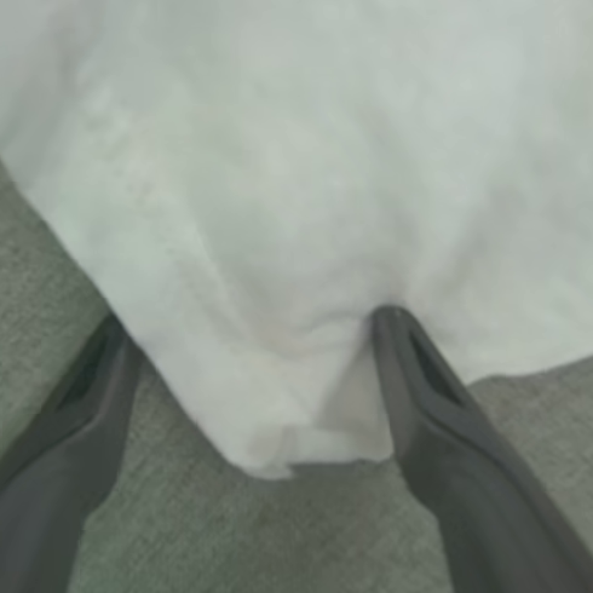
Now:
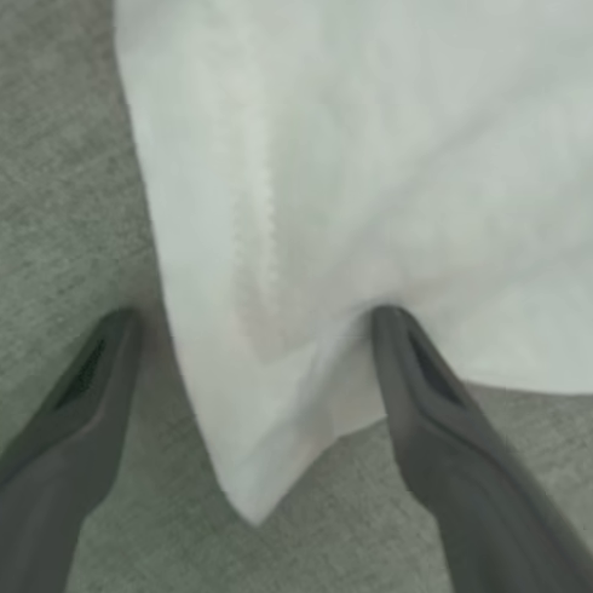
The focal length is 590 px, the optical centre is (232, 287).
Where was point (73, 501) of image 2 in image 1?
on the gripper
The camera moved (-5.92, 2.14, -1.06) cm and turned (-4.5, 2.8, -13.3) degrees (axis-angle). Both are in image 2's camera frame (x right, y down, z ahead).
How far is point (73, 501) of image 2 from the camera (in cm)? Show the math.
Same point in image 1: it moves with the camera, so can't triangulate
Depth ~ 7.5 cm
